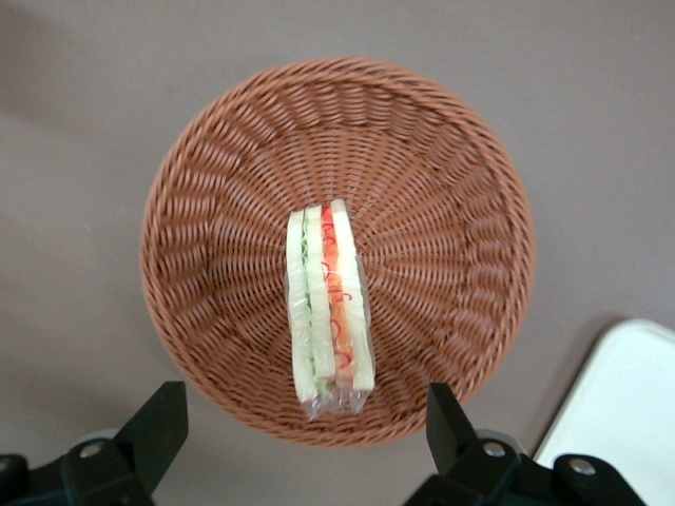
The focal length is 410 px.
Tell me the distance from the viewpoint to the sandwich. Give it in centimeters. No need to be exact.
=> In this image, the depth of the sandwich is roughly 27 centimeters.
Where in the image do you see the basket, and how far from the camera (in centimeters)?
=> [212, 211], 34 centimeters
